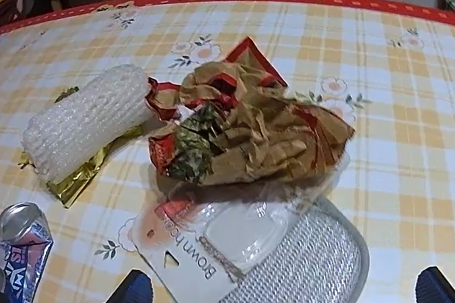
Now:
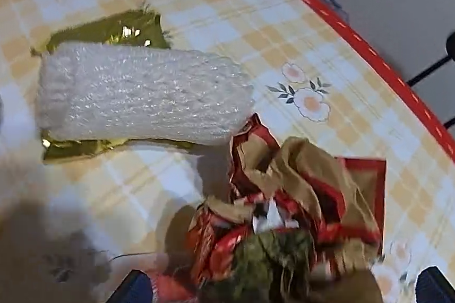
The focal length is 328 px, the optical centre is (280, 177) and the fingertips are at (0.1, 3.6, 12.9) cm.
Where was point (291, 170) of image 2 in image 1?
[191, 87]
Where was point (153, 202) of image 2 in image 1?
[139, 175]
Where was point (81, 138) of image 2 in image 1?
[73, 170]
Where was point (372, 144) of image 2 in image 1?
[264, 42]
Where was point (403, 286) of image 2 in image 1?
[353, 104]
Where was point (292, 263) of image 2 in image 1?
[209, 123]
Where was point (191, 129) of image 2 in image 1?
[124, 115]
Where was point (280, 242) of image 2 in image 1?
[196, 119]
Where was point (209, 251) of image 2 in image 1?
[162, 154]
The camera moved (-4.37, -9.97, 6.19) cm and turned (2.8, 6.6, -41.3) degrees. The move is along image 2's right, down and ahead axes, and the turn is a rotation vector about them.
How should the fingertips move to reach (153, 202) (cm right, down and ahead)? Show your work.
Match in image 1: (139, 175)
Lens distortion: too large to triangulate
Depth ≈ 19.8 cm
Right of the camera ≈ -8.2 cm
Down from the camera ≈ 1.6 cm
Offset = (right, down, depth) − fingertips = (-8.2, 1.6, 19.8) − (0.1, 3.6, 12.9) = (-8.3, -2.0, 6.9) cm
Between the fingers? no
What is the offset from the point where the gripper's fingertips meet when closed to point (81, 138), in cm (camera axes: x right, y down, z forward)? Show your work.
Match in image 1: (73, 170)
Lens distortion: too large to triangulate
Depth ≈ 16.2 cm
Right of the camera ≈ -11.4 cm
Down from the camera ≈ -2.2 cm
Offset = (right, down, depth) − fingertips = (-11.4, -2.2, 16.2) − (0.1, 3.6, 12.9) = (-11.5, -5.8, 3.3) cm
Between the fingers? no
